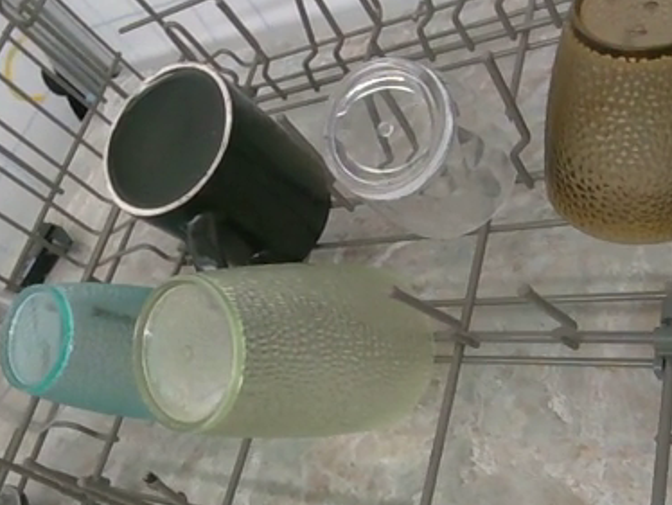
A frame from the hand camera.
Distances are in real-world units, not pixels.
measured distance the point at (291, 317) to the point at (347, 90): 10.4 cm.
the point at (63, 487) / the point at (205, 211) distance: 22.0 cm.
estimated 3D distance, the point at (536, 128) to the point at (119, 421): 30.4 cm.
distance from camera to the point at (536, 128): 40.4 cm.
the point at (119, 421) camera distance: 43.0 cm.
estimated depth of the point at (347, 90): 30.2 cm.
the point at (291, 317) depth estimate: 25.5 cm.
